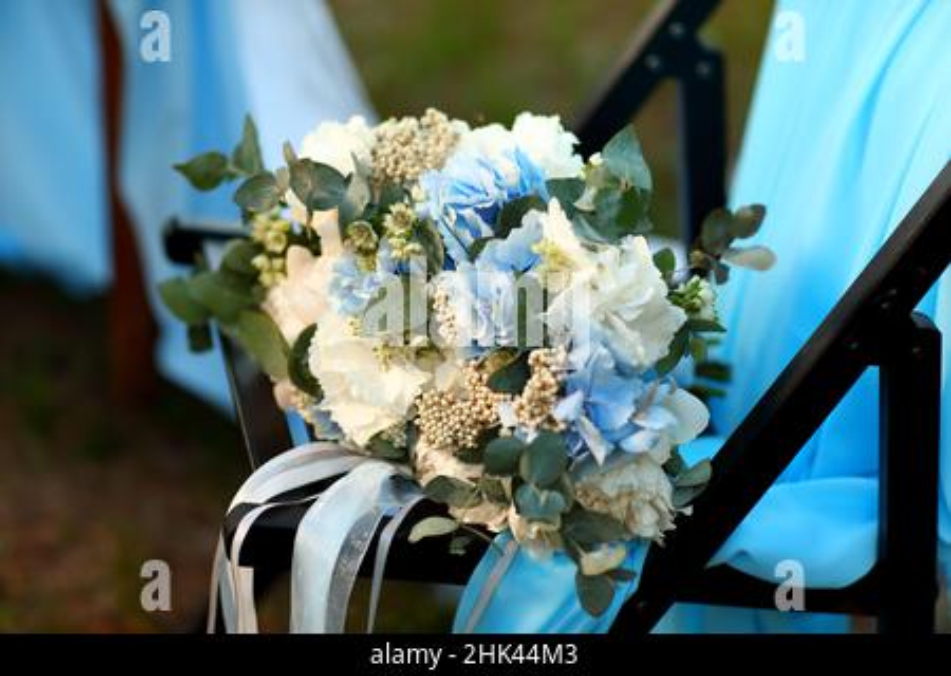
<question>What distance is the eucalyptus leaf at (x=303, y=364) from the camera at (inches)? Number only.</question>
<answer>56.9</answer>
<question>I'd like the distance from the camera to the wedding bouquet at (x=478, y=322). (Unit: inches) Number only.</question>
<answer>51.4</answer>
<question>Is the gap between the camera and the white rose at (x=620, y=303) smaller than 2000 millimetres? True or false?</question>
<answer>true</answer>
